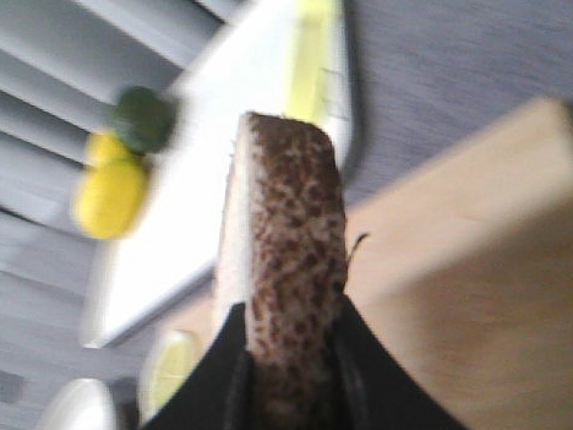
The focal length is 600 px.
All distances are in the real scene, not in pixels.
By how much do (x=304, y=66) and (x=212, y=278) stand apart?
171 mm

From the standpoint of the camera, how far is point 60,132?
32.92 inches

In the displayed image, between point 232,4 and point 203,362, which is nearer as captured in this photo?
point 203,362

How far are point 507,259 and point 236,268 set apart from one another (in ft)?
0.409

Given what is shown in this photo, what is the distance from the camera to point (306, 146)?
11.1 cm

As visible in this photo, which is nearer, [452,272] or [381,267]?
[452,272]

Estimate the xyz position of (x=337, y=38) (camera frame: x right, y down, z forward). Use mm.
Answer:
(36, -126, 425)

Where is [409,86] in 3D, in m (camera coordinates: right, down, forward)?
(0.072, -0.075, 0.348)

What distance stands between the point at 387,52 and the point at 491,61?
92 millimetres

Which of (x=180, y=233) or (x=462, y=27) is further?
(x=180, y=233)

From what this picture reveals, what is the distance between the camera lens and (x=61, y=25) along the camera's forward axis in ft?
2.280

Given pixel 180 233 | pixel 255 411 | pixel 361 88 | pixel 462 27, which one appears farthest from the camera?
pixel 180 233

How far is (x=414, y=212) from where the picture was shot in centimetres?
27.7

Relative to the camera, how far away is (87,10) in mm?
706

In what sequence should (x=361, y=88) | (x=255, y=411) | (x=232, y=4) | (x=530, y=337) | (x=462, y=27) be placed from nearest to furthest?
(x=255, y=411), (x=530, y=337), (x=462, y=27), (x=361, y=88), (x=232, y=4)

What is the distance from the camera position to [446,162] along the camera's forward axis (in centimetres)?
27.3

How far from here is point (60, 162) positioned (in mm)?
876

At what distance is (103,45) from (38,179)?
27.5 cm

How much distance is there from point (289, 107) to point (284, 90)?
0.037m

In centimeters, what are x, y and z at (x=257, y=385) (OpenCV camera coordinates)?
(-0.4, 2.5, 9.0)

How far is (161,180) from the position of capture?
611mm

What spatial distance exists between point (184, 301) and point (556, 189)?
31.3 centimetres

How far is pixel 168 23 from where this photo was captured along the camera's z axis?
2.097ft
